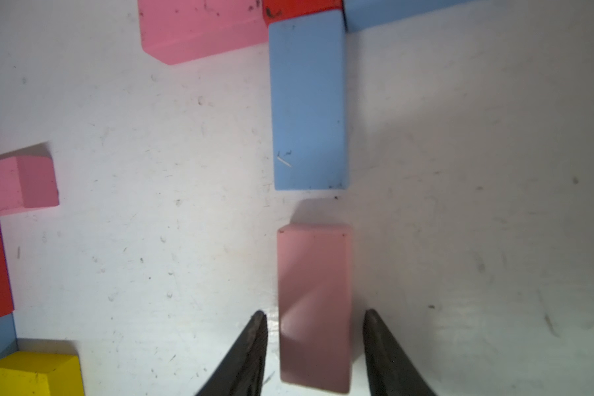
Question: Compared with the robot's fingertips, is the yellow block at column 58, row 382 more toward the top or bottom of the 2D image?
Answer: The yellow block at column 58, row 382 is closer to the bottom edge than the robot's fingertips.

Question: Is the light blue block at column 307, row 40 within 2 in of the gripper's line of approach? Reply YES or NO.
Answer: NO

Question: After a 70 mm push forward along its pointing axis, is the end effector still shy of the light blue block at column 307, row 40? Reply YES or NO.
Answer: NO

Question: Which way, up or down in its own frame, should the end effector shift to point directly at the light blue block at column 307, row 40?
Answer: Shift up.

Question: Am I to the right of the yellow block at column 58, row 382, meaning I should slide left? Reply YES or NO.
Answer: YES

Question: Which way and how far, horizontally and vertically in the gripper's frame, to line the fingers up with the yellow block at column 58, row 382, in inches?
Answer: Go 6.0 in to the left and 2.5 in down.

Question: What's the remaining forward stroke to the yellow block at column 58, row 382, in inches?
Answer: Close to 0.3 in.

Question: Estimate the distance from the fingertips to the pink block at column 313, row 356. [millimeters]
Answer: roughly 14 mm

